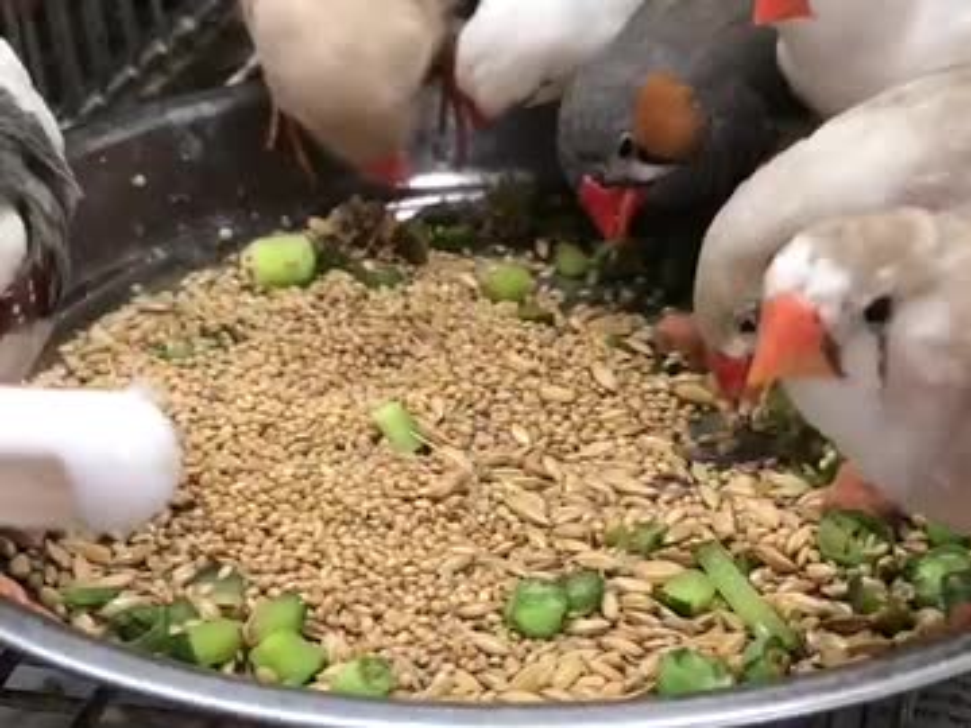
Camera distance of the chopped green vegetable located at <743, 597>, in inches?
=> Somewhere near 14.1 inches.
